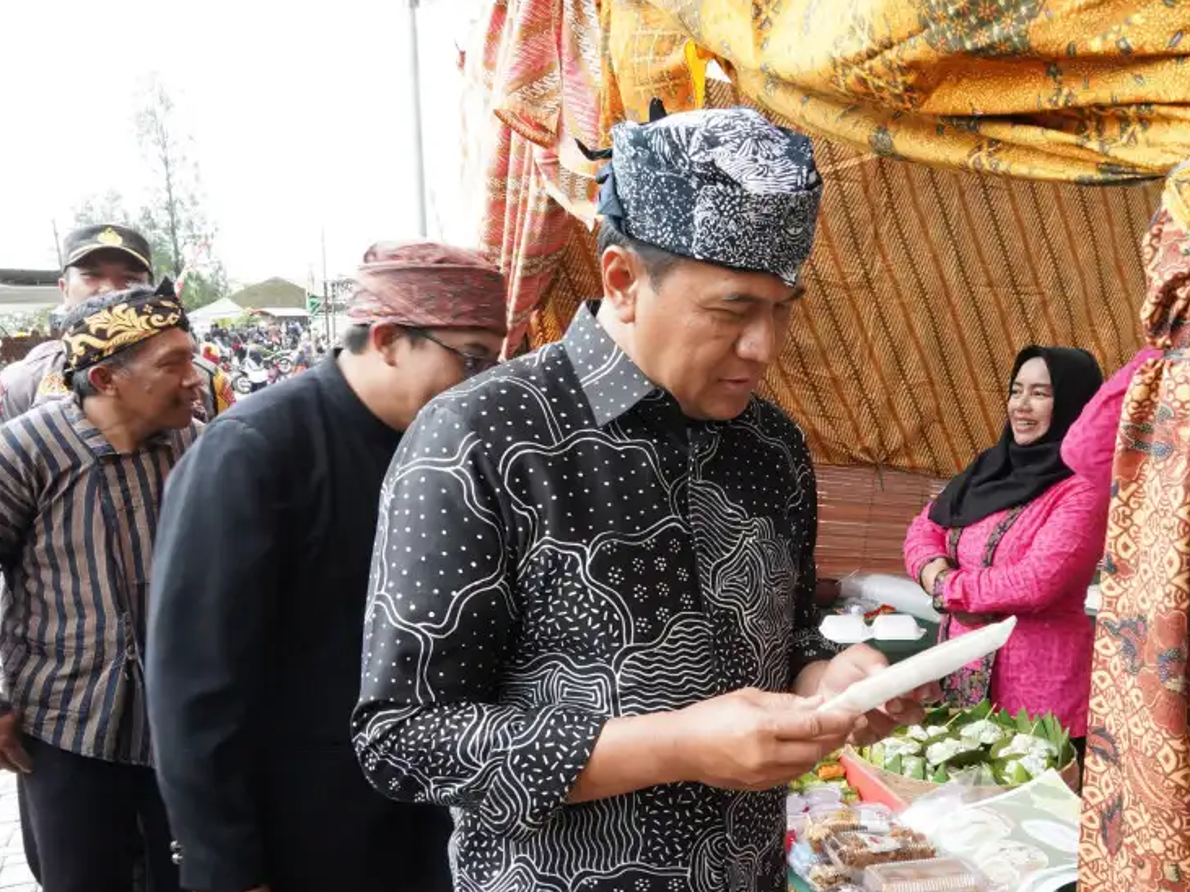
Query: Which object lies further away from the lens, the red patterned cloth at 427,287 or the batik headband at 715,189?
Result: red patterned cloth
Query: distance from camera to the white paper in hand at 920,669 (centimetres)?
Result: 108
Query: the surface at 1187,607 further from lens than the surface at 319,756
(yes/no)
Result: No
Query: What distance separates the surface at 1182,118 from the camera (centimetres)?
Result: 118
